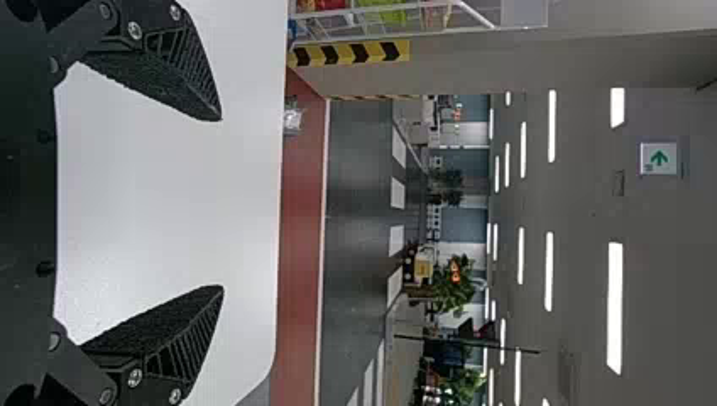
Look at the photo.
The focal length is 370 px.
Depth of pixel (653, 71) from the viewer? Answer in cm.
226.6

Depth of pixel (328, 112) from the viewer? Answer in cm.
334.9

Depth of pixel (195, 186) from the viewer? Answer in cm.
39.3

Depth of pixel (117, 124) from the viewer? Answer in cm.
30.2

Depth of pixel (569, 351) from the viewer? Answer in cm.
492.0

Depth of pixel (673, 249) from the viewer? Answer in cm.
271.5

